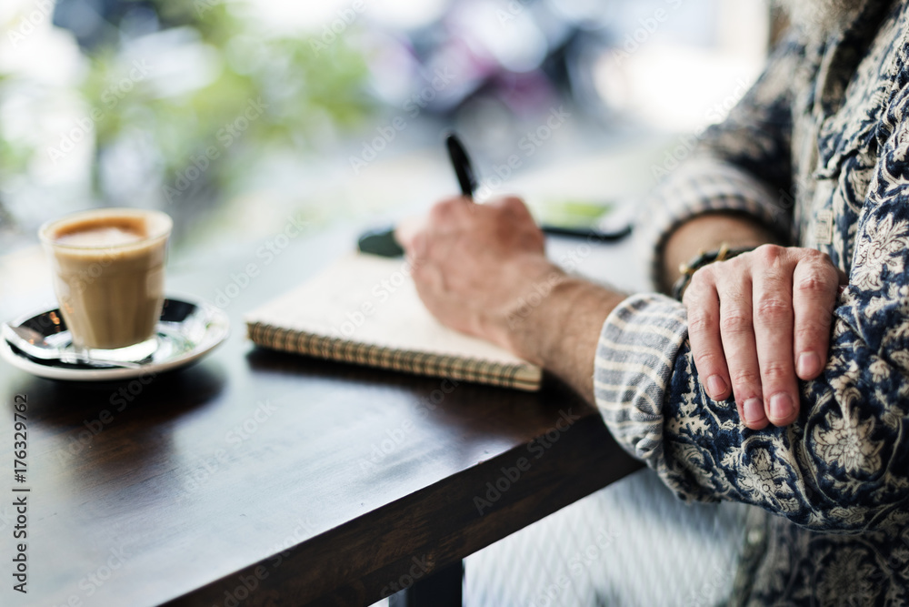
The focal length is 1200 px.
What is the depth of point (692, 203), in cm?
85.0
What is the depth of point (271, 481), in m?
0.627
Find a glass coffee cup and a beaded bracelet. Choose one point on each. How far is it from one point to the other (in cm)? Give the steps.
Glass coffee cup: at (109, 279), depth ≈ 71.1 cm
Beaded bracelet: at (702, 263), depth ≈ 72.2 cm
Gap in the image plane ≈ 35.4 cm
Depth gap = 72.2 − 71.1 = 1.1 cm
Total distance = √(gap in the image plane² + depth gap²) = √(35.4² + 1.1²) = 35.4 cm
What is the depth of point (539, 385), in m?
0.710
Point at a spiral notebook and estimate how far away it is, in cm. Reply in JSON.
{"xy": [379, 327], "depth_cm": 75.6}
